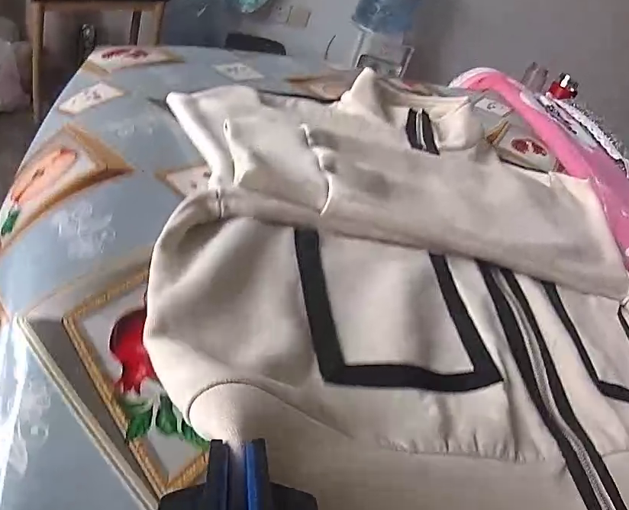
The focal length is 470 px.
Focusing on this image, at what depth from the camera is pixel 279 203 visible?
0.308 metres

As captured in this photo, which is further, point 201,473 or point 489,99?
point 489,99

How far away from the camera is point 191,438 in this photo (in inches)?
7.33

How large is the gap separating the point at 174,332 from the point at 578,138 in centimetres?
95.9

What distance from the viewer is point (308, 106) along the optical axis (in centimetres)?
48.7

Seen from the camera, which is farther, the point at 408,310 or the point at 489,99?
the point at 489,99

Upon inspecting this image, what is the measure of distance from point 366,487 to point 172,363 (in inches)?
3.94

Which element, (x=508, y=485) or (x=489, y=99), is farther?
(x=489, y=99)

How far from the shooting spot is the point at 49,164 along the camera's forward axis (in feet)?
1.084

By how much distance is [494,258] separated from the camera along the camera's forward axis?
36.9 cm

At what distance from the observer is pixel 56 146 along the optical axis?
351 mm

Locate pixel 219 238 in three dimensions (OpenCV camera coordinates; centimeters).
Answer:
(-5.6, -1.0, 27.4)

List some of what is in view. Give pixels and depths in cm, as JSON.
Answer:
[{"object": "blue patterned bed cover", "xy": [51, 219], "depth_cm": 27.0}, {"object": "cream zip-up jacket", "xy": [425, 310], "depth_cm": 28.9}]

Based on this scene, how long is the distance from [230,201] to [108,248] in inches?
3.24

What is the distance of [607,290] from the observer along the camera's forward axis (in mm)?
404

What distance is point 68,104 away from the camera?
0.422m

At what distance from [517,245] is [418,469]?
0.869 ft

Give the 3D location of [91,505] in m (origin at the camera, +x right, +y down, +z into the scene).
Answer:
(-0.087, 0.098, 0.151)
